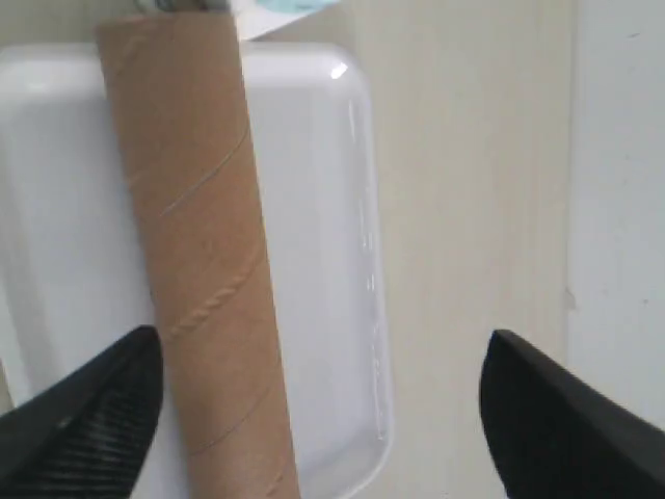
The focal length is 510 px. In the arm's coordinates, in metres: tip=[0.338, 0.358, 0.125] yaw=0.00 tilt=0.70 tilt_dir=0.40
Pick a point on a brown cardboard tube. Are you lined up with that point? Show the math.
Brown cardboard tube: pixel (198, 230)
Going straight down, the gripper lands at: (177, 291)
Error right in the picture ≈ 0.006 m
Error up in the picture ≈ 0.023 m
Picture right, in the arm's axes = (cos(yaw), sin(yaw)) = (cos(0.00), sin(0.00)) = (1.000, 0.000)
Picture up, in the arm's axes = (-sin(yaw), cos(yaw)) = (0.000, 1.000)
Move = error right × picture right + error up × picture up = 0.006 × (1.000, 0.000) + 0.023 × (0.000, 1.000) = (0.006, 0.023) m
New position = tip + move = (0.338, 0.358) + (0.006, 0.023) = (0.344, 0.381) m
Length of the move = √(0.006² + 0.023²) = 0.024 m
Lined up (within 0.02 m)? 0.024 ≥ 0.02, so no
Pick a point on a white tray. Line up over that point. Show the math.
White tray: pixel (323, 208)
Going straight down, the gripper lands at: (177, 291)
Error right in the picture ≈ 0.100 m
Error up in the picture ≈ 0.026 m
Picture right, in the arm's axes = (cos(yaw), sin(yaw)) = (cos(0.00), sin(0.00)) = (1.000, 0.000)
Picture up, in the arm's axes = (-sin(yaw), cos(yaw)) = (0.000, 1.000)
Move = error right × picture right + error up × picture up = 0.100 × (1.000, 0.000) + 0.026 × (0.000, 1.000) = (0.100, 0.026) m
New position = tip + move = (0.338, 0.358) + (0.100, 0.026) = (0.438, 0.384) m
Length of the move = √(0.100² + 0.026²) = 0.103 m
Lined up before the move (within 0.02 m)? 0.103 ≥ 0.02, so no
